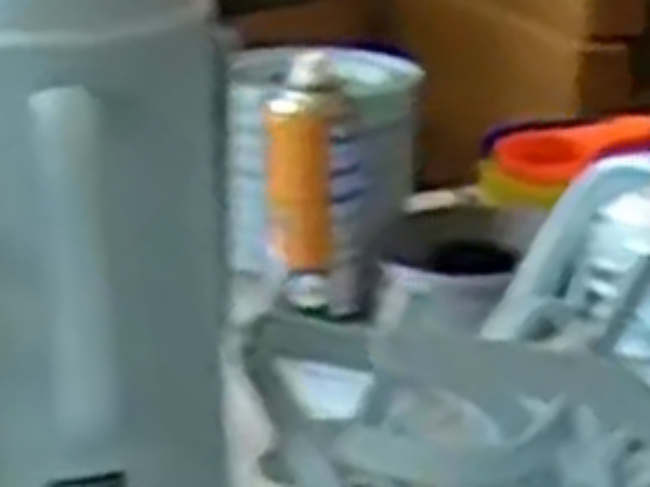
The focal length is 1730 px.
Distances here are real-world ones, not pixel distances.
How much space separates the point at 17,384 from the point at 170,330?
69 mm

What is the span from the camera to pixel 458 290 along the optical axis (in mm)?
1108

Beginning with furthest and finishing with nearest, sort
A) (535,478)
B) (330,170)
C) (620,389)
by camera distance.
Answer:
(330,170) → (535,478) → (620,389)

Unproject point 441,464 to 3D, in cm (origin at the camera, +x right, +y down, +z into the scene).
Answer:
(5.8, 11.1, 86.6)

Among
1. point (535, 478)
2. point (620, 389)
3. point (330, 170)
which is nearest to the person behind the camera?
point (620, 389)

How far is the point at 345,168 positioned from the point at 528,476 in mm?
323

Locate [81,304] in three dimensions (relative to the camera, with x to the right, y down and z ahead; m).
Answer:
(-0.097, 0.025, 0.714)

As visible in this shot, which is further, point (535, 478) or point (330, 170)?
point (330, 170)

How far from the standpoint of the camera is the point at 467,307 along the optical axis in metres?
1.11

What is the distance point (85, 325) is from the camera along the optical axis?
0.72m

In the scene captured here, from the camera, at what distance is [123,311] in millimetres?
725

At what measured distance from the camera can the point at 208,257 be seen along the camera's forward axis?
0.79 metres

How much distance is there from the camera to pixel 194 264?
2.567 ft

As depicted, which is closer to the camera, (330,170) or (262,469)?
(262,469)

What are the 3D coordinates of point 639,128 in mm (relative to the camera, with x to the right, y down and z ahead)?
(239, -88, 1300)

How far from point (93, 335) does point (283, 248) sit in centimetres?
41.7

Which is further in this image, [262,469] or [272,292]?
[272,292]

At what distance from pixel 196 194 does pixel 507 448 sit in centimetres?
21.8

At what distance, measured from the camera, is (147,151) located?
72.7 centimetres

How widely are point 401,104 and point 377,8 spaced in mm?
1583

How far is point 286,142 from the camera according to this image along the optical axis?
3.598ft

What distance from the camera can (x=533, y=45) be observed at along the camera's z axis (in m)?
2.37

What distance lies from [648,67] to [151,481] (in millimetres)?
1822
